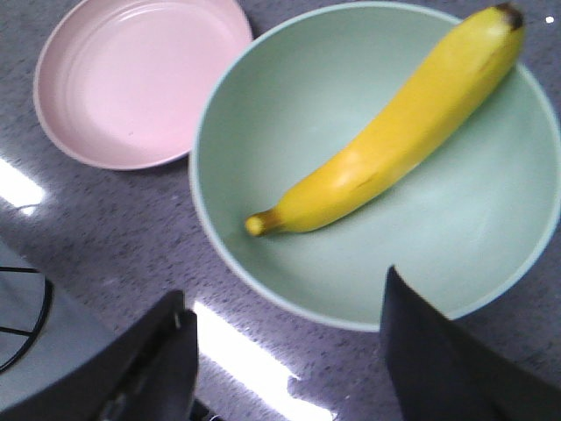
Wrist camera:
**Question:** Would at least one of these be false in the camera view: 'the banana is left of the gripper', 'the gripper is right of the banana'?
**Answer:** yes

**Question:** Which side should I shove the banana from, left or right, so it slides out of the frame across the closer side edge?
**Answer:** left

